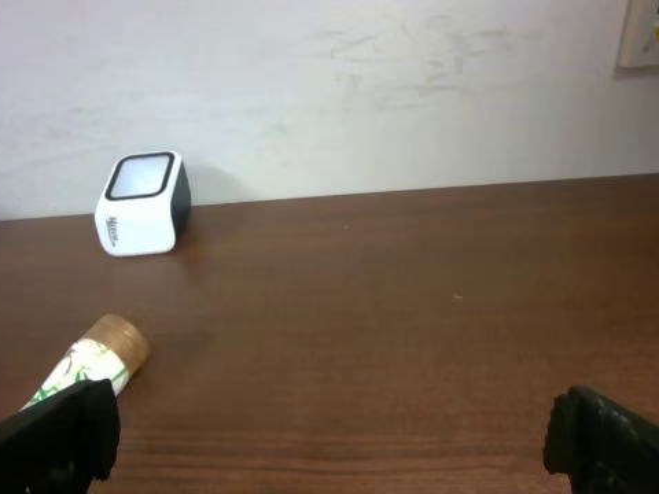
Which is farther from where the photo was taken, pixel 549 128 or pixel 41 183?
pixel 41 183

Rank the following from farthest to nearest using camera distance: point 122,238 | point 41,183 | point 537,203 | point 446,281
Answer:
point 41,183
point 537,203
point 122,238
point 446,281

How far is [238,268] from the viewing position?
19.14 inches

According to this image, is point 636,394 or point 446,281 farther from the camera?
point 446,281

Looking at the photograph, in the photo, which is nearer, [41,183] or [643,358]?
[643,358]

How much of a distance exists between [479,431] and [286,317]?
18.8 centimetres

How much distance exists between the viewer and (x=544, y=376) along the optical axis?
0.317 metres

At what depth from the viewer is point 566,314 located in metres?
0.373

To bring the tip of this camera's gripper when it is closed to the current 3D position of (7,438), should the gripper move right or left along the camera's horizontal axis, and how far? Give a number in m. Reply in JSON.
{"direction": "left", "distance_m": 0.049}

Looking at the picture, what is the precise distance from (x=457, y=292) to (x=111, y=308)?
0.337 metres

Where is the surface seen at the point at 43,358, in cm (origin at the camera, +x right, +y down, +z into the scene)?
(-24.9, 9.8, 38.3)

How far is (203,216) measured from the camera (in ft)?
2.022

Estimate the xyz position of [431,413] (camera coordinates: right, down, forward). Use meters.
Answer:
(0.069, 0.112, 0.298)

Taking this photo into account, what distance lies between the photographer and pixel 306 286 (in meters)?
0.445

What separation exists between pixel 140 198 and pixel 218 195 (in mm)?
144

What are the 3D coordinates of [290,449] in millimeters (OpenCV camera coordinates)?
(-25, 129, 284)

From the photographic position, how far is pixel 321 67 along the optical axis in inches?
21.84

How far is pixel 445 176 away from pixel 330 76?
0.208 metres

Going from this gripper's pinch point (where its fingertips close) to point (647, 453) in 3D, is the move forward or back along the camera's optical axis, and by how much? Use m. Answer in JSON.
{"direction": "back", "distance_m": 0.025}

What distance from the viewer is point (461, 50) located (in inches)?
21.31

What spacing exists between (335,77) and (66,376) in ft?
1.445

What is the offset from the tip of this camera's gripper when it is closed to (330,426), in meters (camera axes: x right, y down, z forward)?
(0.001, 0.085, 0.202)

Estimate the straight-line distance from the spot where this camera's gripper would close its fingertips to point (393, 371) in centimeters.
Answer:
25.2

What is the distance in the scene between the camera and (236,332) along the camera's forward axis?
0.392 metres

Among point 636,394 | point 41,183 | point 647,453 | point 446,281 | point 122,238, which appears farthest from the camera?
point 41,183

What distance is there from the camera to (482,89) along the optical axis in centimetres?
56.3

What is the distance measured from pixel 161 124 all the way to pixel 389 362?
44.8 centimetres
